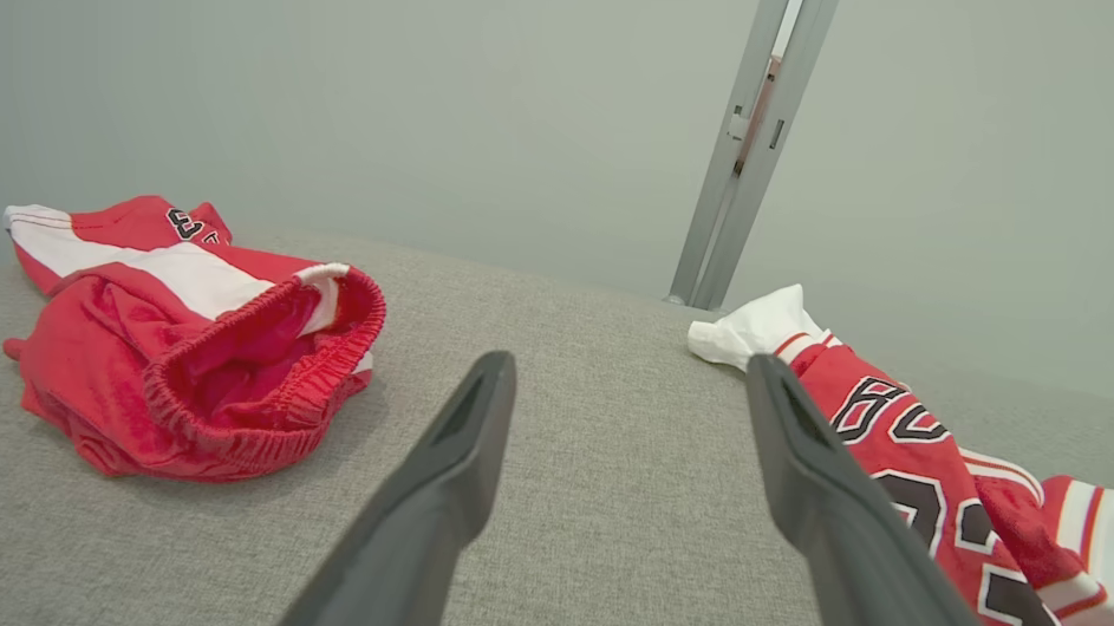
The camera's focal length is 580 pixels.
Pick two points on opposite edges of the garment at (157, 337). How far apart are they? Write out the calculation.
Real size ~ 14.4 cm
Opposite edges: (35, 330), (368, 350)
Size in pixels = sqrt((368 - 35)**2 + (350 - 330)**2) = 334 px
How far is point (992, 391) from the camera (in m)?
0.498
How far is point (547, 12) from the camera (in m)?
0.649
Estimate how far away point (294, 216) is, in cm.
76.4
